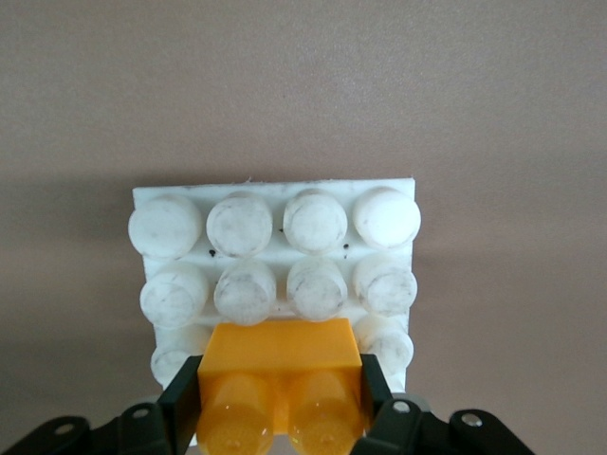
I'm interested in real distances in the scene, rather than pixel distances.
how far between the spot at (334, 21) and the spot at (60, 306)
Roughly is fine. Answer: I get 18 cm.
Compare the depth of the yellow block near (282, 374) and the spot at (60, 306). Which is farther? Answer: That's the spot at (60, 306).
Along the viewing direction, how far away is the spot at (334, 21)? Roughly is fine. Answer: It's roughly 15 cm from the lens.
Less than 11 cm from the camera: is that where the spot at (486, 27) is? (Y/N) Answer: N
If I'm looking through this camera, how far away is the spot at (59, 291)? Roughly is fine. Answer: I'd estimate 18 cm.
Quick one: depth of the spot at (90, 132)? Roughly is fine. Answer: The camera is 16 cm from the spot at (90, 132).
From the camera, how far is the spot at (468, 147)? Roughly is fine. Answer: Around 17 cm.
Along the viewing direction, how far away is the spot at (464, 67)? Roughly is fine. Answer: Maybe 16 cm.
